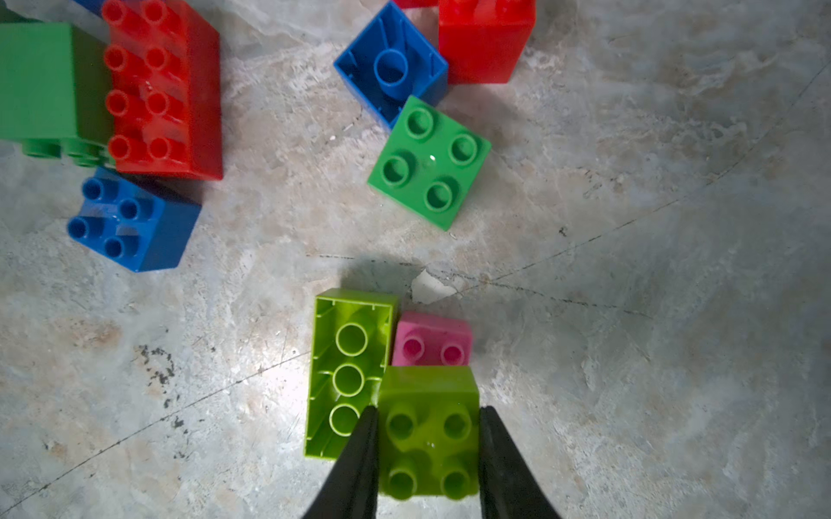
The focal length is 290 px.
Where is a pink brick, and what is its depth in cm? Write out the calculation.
Pixel: (432, 338)
Edges: (395, 337), (472, 348)
Span in pixels = sqrt((472 - 395)**2 + (348 - 337)**2) = 78 px
Real span ~ 3.2 cm
Distance = focal length * real span / span in pixels = 290 * 3.2 / 78 = 11.9 cm
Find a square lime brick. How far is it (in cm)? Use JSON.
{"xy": [429, 449], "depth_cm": 8.7}
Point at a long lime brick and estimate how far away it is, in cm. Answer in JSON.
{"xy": [349, 373], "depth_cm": 12.6}
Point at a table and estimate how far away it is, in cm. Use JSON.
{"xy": [630, 225], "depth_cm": 13.7}
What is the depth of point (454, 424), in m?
0.088
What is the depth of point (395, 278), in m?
0.139
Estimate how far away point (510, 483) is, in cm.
6.4
